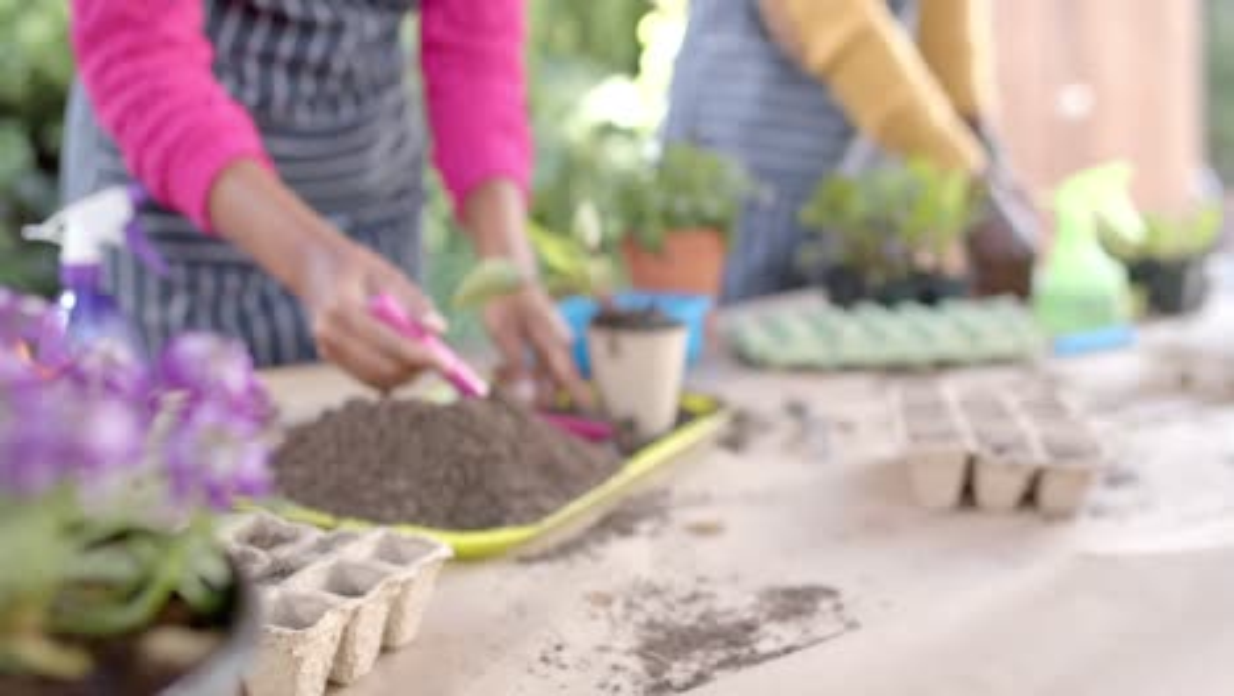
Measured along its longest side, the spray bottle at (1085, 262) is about 0.2m.
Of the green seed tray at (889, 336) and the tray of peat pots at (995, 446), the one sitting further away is the green seed tray.
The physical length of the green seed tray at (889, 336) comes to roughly 0.3m.
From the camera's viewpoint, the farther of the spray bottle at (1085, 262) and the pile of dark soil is the spray bottle.
